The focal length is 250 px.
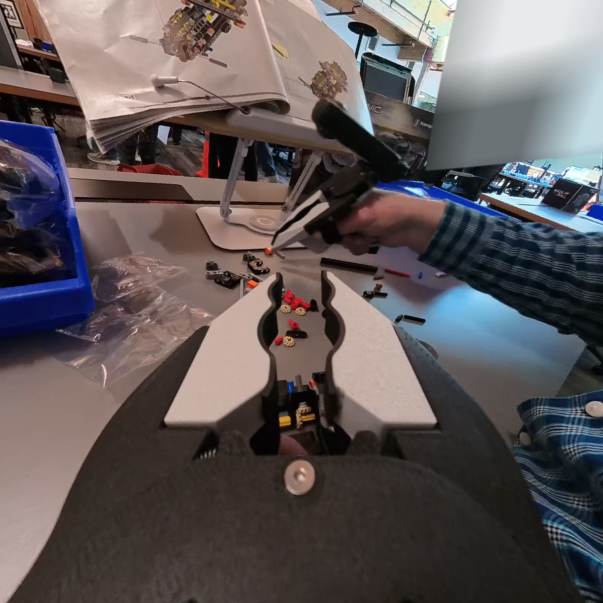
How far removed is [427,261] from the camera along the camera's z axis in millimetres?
337

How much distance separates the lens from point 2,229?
185 millimetres

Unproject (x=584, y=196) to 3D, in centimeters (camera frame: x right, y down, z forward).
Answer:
(208.2, -77.4, 185.8)

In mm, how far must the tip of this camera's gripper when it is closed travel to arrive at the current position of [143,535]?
125

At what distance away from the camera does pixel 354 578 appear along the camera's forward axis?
1.49 inches

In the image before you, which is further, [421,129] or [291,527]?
[421,129]

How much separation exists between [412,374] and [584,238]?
1.216 ft

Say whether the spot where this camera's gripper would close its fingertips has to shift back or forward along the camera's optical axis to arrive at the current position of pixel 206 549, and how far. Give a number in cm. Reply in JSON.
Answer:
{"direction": "back", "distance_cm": 11.1}

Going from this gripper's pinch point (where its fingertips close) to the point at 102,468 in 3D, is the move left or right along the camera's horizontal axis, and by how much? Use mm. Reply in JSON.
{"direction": "left", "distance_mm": 43}

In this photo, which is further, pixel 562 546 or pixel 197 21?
pixel 197 21

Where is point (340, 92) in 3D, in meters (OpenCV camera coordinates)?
(0.067, -0.354, 0.429)

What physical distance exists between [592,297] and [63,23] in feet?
1.99

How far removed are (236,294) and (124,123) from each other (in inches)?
8.33

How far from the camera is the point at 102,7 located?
0.808 feet

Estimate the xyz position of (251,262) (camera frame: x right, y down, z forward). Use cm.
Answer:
(-7.2, -5.6, 36.4)

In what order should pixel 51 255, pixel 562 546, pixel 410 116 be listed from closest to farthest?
pixel 562 546 → pixel 51 255 → pixel 410 116

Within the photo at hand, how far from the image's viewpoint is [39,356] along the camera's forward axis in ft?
0.65

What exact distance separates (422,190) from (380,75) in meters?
0.44

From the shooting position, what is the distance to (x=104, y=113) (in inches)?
9.87

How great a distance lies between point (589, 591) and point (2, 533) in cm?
30.2

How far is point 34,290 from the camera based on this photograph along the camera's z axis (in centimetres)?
18.0

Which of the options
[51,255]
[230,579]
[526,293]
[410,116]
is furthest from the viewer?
[410,116]

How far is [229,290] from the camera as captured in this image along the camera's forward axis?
0.31 metres

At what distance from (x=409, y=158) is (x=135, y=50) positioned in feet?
2.32

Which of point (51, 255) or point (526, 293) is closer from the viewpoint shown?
point (51, 255)

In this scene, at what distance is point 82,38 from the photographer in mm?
244

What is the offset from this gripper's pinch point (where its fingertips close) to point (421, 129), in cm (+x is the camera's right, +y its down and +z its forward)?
(33.3, -45.9, 54.8)
